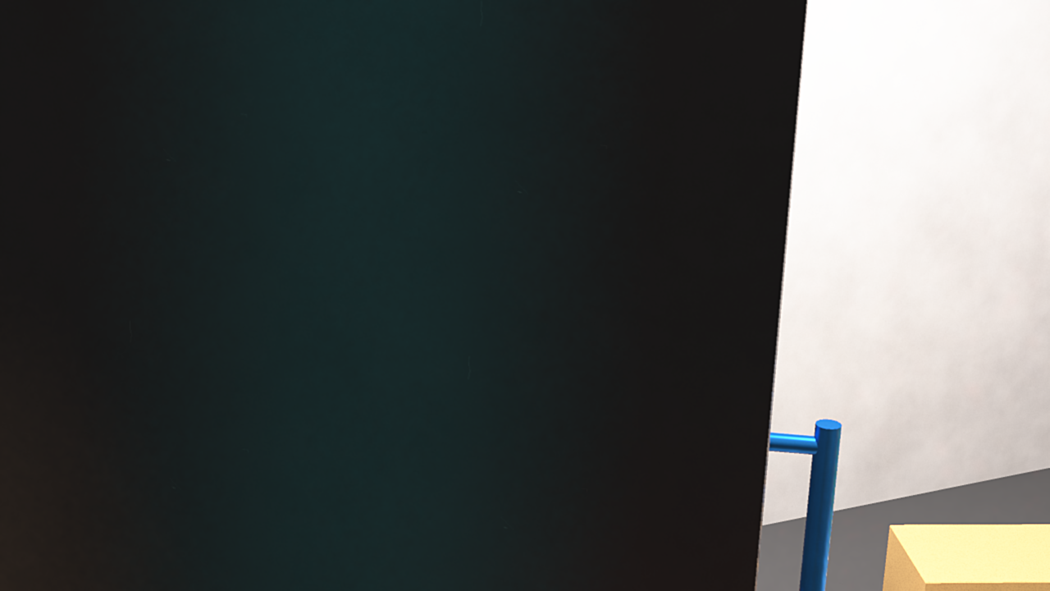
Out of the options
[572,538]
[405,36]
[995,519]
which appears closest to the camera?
[405,36]

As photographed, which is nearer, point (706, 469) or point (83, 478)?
point (706, 469)

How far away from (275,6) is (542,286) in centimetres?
10.8

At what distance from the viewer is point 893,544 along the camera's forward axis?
4.615 feet

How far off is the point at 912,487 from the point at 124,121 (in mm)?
1176

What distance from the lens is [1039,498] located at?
5.368 ft

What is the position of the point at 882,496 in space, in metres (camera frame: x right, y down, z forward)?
(0.296, 0.166, 1.616)

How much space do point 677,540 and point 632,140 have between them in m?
0.12

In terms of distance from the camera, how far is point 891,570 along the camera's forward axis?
4.633ft

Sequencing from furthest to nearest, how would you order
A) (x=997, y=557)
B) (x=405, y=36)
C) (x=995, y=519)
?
(x=995, y=519), (x=997, y=557), (x=405, y=36)

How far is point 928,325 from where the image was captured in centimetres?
158.2

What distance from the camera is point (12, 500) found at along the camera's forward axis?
1.985 ft

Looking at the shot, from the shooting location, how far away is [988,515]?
1601mm

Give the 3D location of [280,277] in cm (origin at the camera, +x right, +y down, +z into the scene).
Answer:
(-7.1, -0.5, 56.5)

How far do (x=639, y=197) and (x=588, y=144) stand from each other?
0.066 ft

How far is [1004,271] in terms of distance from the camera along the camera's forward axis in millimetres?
1603

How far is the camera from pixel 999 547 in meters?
1.39

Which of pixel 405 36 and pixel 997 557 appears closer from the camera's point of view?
pixel 405 36

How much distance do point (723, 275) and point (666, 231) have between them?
0.78 inches

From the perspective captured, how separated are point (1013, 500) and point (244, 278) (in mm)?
1184

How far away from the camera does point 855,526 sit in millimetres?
1569

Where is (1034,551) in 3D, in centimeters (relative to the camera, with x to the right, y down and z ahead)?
(36.1, 18.1, 138.5)

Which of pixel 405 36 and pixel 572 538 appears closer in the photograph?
pixel 405 36
